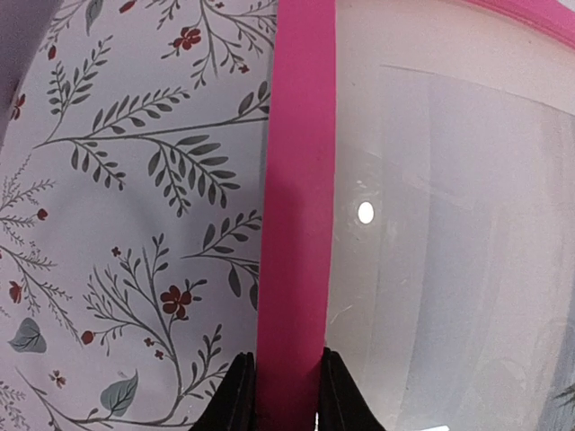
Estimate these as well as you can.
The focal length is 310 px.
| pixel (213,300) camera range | 11.2 cm |
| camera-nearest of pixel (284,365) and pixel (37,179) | pixel (284,365) |
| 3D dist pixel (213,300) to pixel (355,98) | 9.6 cm |
